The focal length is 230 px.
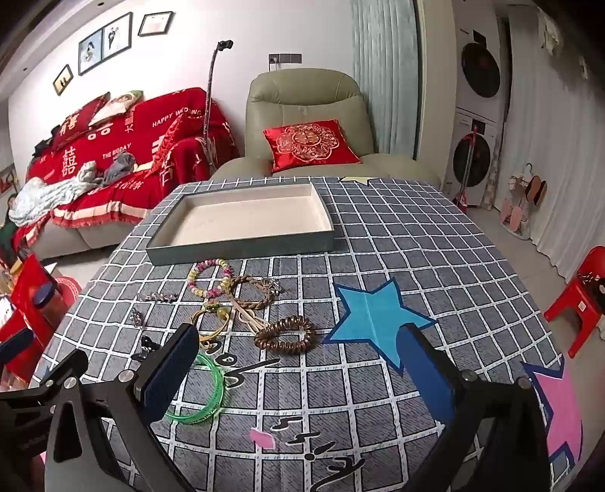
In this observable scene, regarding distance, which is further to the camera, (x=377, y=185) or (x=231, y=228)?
(x=377, y=185)

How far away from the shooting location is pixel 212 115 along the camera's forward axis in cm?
140.6

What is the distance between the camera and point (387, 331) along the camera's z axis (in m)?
0.230

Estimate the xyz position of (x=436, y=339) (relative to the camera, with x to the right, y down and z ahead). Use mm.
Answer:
(150, 102, 214)

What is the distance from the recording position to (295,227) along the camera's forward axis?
15.79 inches

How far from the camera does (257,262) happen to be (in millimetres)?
329

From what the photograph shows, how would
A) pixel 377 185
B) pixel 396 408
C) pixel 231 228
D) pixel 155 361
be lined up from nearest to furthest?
1. pixel 155 361
2. pixel 396 408
3. pixel 231 228
4. pixel 377 185

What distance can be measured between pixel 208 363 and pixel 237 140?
1826 mm

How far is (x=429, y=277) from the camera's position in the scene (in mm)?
297

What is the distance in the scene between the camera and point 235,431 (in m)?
0.144

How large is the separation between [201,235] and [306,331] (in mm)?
261

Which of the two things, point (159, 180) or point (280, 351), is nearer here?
point (280, 351)

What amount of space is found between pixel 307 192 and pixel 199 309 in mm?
345

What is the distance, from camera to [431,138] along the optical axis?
1.145m

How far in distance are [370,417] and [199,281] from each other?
26.3cm

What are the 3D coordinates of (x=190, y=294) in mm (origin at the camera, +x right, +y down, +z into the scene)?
(-145, 62, 276)

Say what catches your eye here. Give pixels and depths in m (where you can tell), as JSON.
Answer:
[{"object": "black clip", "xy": [147, 349]}, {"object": "shallow white-lined tray", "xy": [242, 246], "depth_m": 0.322}, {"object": "pink star", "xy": [558, 402]}, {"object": "green bangle", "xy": [212, 391]}, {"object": "blue paper star", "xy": [374, 315], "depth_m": 0.250}, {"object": "brown coil hair tie", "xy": [286, 335]}]

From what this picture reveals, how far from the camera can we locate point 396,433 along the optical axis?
136 millimetres
